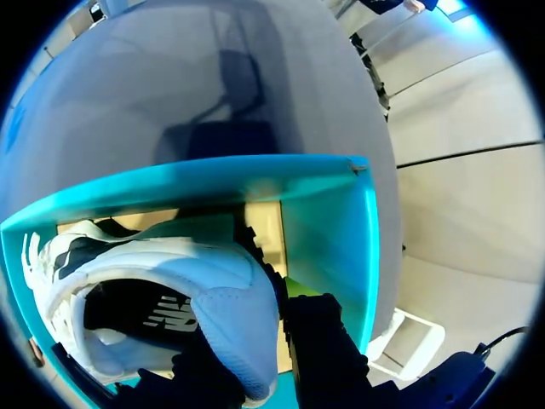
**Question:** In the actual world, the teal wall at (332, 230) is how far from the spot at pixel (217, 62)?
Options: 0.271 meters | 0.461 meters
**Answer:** 0.271 meters

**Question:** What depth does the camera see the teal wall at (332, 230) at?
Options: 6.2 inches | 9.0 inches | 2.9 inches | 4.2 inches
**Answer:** 4.2 inches

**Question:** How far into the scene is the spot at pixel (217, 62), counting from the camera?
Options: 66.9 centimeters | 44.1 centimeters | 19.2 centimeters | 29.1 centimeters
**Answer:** 19.2 centimeters

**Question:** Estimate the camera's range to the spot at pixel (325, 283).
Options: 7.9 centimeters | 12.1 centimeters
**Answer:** 12.1 centimeters

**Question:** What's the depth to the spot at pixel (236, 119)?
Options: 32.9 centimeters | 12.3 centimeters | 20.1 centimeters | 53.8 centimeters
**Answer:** 20.1 centimeters

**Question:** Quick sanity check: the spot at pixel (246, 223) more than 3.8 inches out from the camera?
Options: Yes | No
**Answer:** Yes

